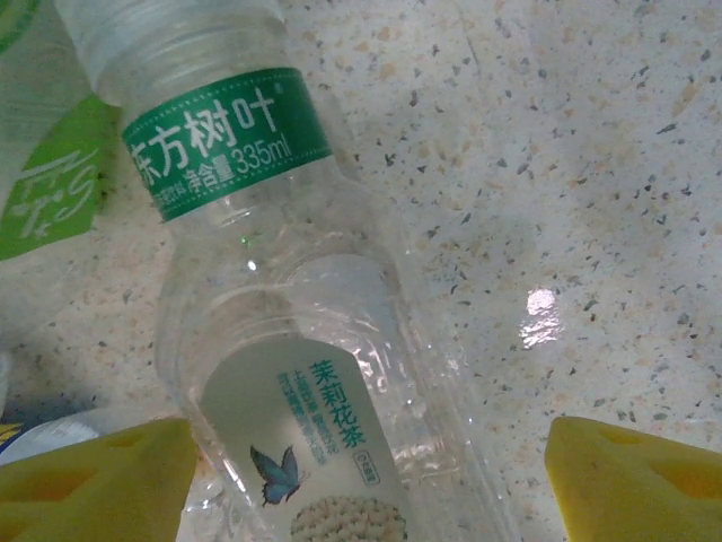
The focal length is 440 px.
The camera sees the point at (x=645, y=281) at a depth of 13 cm.
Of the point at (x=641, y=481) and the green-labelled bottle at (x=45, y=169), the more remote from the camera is the green-labelled bottle at (x=45, y=169).
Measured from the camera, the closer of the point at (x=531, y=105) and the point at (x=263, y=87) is the point at (x=263, y=87).
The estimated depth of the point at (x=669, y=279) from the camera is 13 cm.
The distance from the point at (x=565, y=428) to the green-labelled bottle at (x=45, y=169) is 13 cm.
